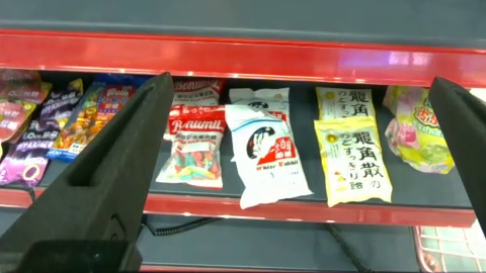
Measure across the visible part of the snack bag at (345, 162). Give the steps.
Actual span ≈ 11.2 cm
Endpoints: (323, 166), (382, 156)
Span in the image = √((382 − 323)² + (166 − 156)²) = 60 px
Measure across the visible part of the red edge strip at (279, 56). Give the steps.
Actual span ≈ 3.6 cm
Endpoints: (278, 78), (280, 41)
Span in the image = √((280 − 278)² + (78 − 41)²) = 37 px
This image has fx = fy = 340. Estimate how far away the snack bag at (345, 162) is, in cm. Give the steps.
Depth = focal length × actual span / span in the image = 340 × 11.2 / 60 = 63.5 cm
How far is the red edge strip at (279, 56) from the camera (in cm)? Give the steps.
Depth = focal length × actual span / span in the image = 340 × 3.6 / 37 = 33.1 cm
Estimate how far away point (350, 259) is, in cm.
85.0
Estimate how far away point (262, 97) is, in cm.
69.7
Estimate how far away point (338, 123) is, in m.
0.663
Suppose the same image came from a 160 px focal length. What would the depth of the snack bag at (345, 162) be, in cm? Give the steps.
Depth = focal length × actual span / span in the image = 160 × 11.2 / 60 = 29.9 cm
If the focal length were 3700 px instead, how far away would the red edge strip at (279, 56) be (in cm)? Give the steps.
Depth = focal length × actual span / span in the image = 3700 × 3.6 / 37 = 360.0 cm
